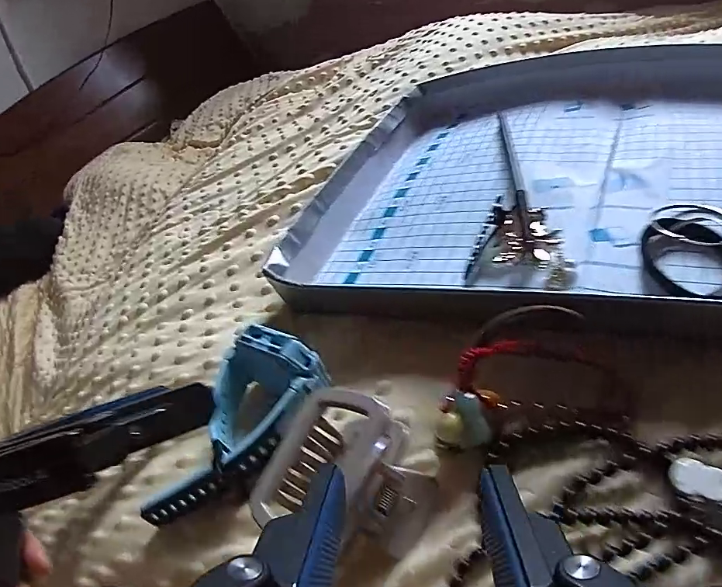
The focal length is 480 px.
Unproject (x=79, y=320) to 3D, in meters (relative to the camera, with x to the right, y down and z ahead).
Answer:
(-0.304, 0.019, 0.450)

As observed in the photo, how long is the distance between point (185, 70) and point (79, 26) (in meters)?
0.383

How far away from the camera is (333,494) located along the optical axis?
108 millimetres

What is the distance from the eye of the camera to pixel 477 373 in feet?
0.609

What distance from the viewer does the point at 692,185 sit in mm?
203

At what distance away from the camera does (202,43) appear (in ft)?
4.318

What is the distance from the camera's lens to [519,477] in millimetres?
148

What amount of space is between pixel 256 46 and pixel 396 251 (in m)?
1.486

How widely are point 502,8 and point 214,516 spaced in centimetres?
119.0

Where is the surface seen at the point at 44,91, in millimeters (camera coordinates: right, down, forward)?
(-855, -569, 992)

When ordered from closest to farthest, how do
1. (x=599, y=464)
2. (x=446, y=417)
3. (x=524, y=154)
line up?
(x=599, y=464), (x=446, y=417), (x=524, y=154)

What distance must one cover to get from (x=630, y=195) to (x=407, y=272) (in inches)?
5.18

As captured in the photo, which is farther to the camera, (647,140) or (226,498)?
(647,140)

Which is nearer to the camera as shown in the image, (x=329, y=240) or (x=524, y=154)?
(x=524, y=154)

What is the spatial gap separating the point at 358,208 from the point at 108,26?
1.312m

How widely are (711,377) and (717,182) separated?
0.126 m

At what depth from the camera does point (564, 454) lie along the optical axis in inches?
5.73

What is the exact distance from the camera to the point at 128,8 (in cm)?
114.4

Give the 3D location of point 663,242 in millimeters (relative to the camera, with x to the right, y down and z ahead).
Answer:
(136, -27, 186)

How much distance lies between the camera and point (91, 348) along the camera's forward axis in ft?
1.206

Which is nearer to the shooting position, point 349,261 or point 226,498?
point 226,498

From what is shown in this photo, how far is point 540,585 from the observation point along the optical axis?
0.216ft

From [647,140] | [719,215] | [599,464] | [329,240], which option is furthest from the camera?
[329,240]
